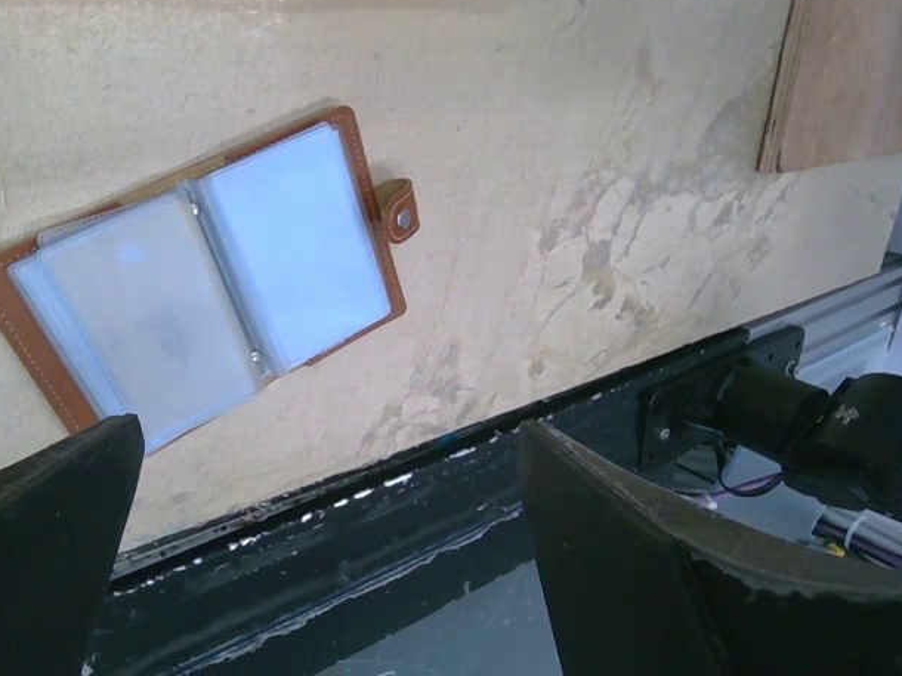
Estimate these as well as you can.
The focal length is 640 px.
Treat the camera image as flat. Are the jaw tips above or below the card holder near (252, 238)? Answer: below
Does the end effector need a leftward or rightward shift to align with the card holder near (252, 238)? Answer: left
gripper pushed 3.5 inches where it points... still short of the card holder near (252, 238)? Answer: yep
